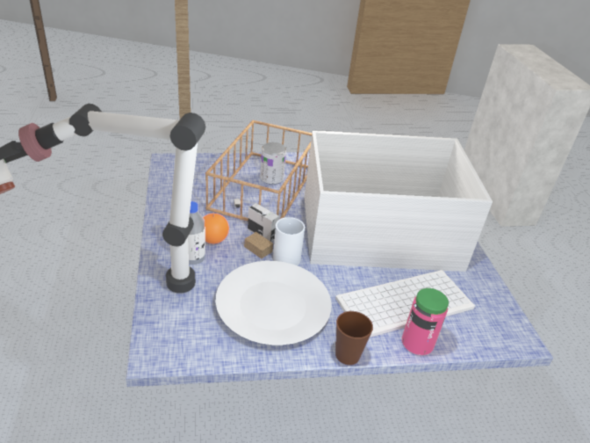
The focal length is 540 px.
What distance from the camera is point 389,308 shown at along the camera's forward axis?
1271mm

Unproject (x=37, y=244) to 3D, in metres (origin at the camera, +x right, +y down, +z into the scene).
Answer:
(-1.187, 0.108, 2.430)

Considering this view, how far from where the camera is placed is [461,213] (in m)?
1.312

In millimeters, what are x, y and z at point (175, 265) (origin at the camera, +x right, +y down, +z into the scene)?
(-274, 100, 1229)

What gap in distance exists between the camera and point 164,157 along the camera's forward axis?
5.704 ft

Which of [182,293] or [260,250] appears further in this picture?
[260,250]

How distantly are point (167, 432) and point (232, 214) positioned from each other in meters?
0.801

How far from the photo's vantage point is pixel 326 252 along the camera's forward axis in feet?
4.504

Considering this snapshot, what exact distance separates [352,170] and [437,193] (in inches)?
10.60

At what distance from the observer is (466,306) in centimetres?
130.7

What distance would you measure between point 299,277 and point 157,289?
1.126 feet

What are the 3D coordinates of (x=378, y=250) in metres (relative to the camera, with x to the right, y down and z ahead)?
(0.208, 0.073, 1.375)

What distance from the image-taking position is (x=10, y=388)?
6.021 feet

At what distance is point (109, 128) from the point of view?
3.675 feet

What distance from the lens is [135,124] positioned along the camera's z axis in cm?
107.7

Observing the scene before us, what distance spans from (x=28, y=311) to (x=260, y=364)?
140.2cm

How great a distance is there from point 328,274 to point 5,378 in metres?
1.287

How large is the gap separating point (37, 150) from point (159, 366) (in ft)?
1.750

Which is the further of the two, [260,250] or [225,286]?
[260,250]

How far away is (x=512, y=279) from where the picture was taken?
2.556 meters
